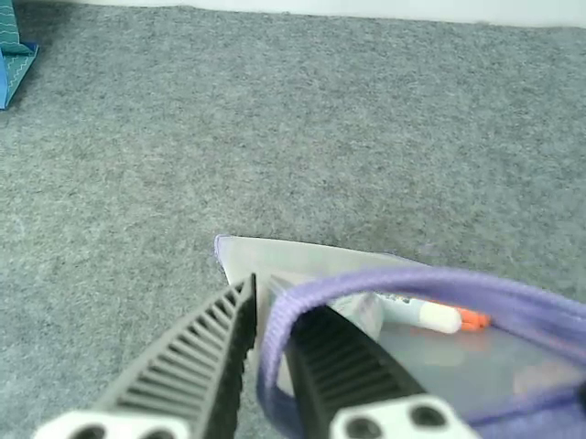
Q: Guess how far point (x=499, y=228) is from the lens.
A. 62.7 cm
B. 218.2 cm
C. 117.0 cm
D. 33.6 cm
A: D.
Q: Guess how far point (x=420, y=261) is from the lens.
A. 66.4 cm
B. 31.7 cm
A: B.
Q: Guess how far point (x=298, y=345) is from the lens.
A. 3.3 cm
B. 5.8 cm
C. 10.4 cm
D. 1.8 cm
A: C.
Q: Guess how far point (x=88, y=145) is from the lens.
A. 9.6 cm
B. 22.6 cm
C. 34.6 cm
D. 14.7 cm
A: C.
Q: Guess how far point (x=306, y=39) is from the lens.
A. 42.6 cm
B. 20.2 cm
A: A.
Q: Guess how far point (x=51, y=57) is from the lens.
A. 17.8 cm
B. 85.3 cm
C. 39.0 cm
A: C.
